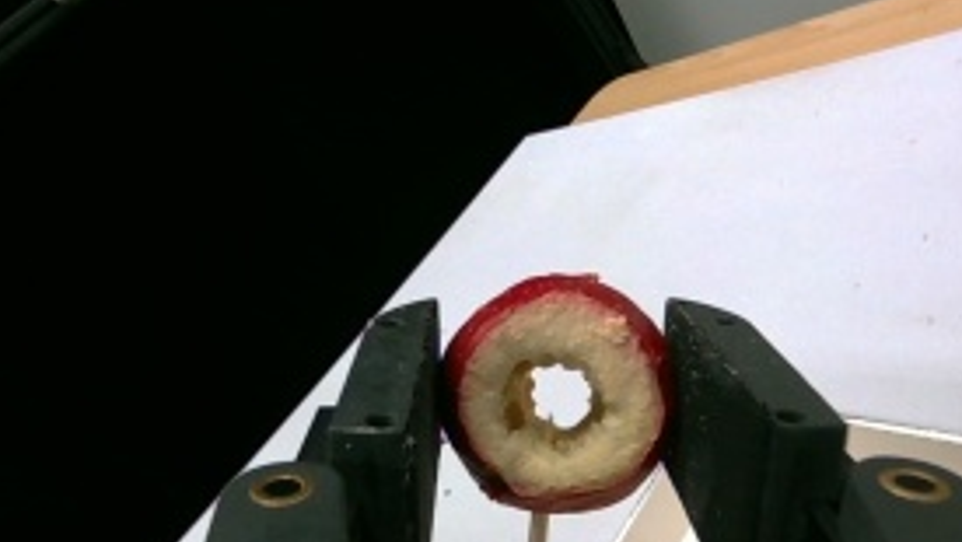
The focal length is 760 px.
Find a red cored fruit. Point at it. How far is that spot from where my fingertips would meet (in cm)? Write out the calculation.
Where the fingertips would meet: pixel (548, 358), depth ~ 11.2 cm
Red cored fruit: pixel (557, 323), depth ~ 8.2 cm
Forward = object depth - fingertip depth = 8.2 - 11.2 = -3.0 cm
Right of the fingertips ~ -0.1 cm
Down from the fingertips ~ -0.6 cm
Total distance = sqrt(forward**2 + right**2 + down**2) = sqrt((-3.0)**2 + (-0.1)**2 + (-0.6)**2) = 3.1 cm
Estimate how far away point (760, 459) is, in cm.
7.0
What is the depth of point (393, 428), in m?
0.069
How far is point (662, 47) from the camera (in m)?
1.655
